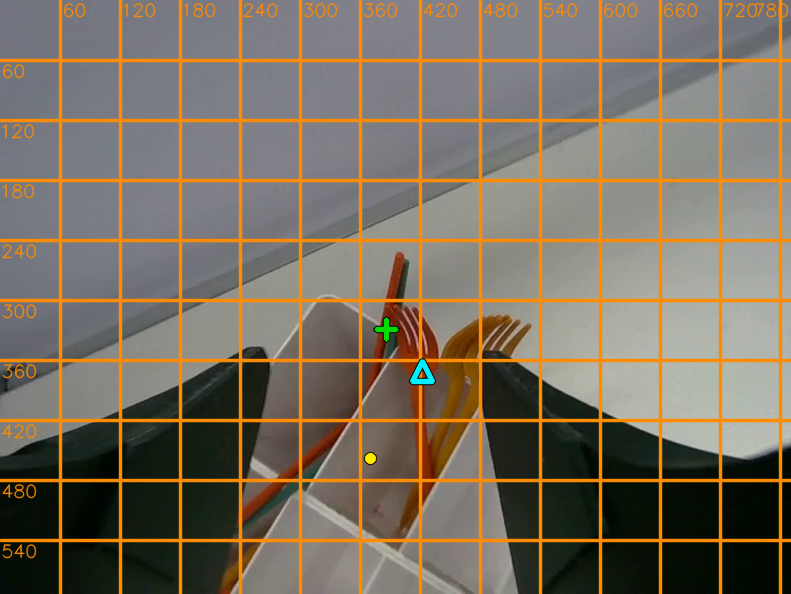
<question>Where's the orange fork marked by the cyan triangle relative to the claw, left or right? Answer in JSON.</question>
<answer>{"answer": "right"}</answer>
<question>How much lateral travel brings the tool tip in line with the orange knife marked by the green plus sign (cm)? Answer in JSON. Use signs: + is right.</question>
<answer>{"right_cm": 0.3}</answer>
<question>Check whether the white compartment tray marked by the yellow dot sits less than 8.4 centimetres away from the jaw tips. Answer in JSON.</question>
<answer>{"answer": false}</answer>
